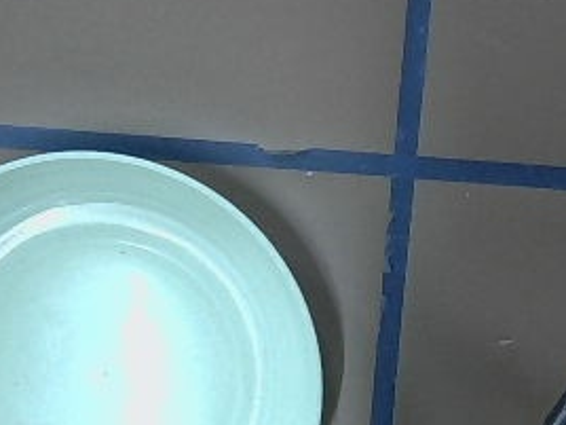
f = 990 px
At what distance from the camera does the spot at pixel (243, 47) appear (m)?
roughly 0.424 m
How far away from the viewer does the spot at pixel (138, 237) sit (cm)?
roughly 42.7 cm
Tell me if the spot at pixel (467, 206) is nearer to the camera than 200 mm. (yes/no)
no
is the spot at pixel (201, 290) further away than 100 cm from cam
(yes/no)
no
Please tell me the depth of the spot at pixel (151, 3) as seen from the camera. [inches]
roughly 16.8 in
